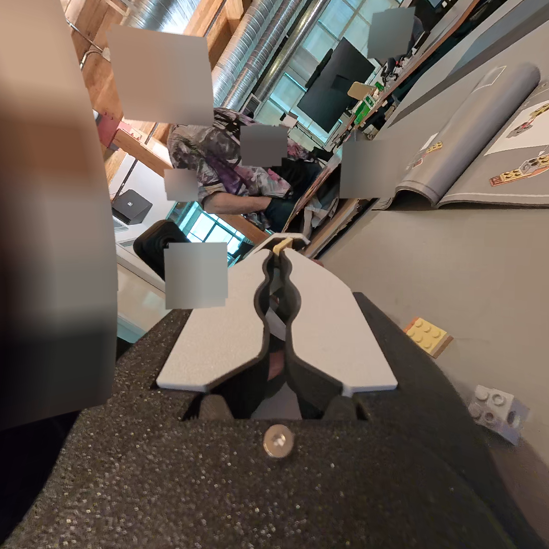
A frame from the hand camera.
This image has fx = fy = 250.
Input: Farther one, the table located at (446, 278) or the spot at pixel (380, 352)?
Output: the table located at (446, 278)
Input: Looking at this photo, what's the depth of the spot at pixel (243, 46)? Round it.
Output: ~4.02 m
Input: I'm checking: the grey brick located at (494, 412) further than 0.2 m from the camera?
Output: no
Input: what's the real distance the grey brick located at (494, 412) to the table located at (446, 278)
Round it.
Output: ~0.09 m
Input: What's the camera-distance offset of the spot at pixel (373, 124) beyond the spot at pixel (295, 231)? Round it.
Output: ~2.96 m
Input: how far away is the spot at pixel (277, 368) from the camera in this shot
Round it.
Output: ~0.27 m
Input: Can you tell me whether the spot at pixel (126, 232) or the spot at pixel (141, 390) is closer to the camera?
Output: the spot at pixel (141, 390)
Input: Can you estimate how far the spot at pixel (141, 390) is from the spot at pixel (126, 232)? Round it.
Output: ~4.17 m
